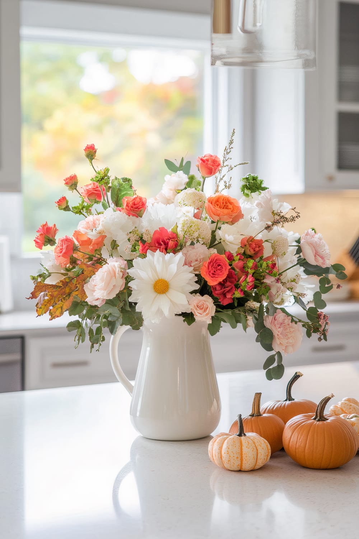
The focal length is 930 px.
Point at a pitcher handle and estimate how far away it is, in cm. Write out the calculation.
Location: (116, 359)
Endpoints: (119, 326), (130, 394)
Size in the image = √((130 - 119)² + (394 - 326)²) = 69 px
Real size ≈ 12.3 cm
Distance = focal length × real size / size in the image = 930 × 12.3 / 69 = 165.8 cm
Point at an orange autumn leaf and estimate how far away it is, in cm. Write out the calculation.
Location: (62, 293)
Endpoints: (36, 309), (101, 266)
Size in the image = √((101 - 36)² + (309 - 266)²) = 78 px
Real size ≈ 12.7 cm
Distance = focal length × real size / size in the image = 930 × 12.7 / 78 = 151.4 cm
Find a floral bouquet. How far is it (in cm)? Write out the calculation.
Location: (185, 258)
Endpoints: (34, 241), (344, 275)
Size in the image = √((344 - 34)² + (275 - 241)²) = 312 px
Real size ≈ 51.2 cm
Distance = focal length × real size / size in the image = 930 × 51.2 / 312 = 152.6 cm
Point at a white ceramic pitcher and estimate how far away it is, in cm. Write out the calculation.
Location: (172, 381)
Endpoints: (161, 321), (182, 439)
Size in the image = √((182 - 161)² + (439 - 321)²) = 120 px
Real size ≈ 20.4 cm
Distance = focal length × real size / size in the image = 930 × 20.4 / 120 = 158.1 cm
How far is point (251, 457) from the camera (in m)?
1.448
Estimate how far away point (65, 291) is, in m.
1.538
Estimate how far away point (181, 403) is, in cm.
156.9
